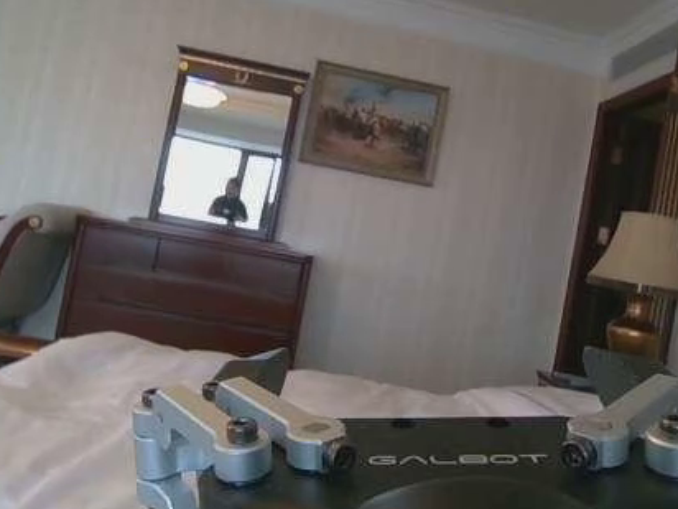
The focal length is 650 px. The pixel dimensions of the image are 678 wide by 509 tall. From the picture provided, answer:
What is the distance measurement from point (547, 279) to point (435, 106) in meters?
1.230

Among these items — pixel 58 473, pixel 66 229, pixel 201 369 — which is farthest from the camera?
pixel 66 229

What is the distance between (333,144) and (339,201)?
1.089 feet

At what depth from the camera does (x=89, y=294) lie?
322.1 centimetres

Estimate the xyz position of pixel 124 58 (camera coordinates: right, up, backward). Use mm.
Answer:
(-1177, 1083, -3638)

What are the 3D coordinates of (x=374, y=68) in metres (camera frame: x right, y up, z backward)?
(0.207, 1.082, -3.716)

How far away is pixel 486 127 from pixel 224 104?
1.513 meters

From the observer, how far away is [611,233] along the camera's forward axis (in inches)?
141.31

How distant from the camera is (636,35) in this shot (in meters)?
3.392

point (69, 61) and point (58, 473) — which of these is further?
point (69, 61)

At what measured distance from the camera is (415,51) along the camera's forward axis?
3724 mm

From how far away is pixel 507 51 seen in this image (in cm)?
375.1

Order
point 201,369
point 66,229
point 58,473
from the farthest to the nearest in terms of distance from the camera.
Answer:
point 66,229 → point 201,369 → point 58,473

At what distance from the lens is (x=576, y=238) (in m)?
3.736

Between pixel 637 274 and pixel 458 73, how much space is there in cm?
180.5

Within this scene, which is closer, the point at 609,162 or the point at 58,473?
the point at 58,473

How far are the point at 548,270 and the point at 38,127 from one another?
9.798 feet

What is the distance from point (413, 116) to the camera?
3.733m

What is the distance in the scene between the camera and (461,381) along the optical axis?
380.4 centimetres

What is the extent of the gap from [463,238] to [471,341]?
611 mm

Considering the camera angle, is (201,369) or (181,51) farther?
(181,51)

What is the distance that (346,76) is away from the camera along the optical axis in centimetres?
370.2

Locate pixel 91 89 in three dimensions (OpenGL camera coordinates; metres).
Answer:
(-1.347, 0.904, -3.635)
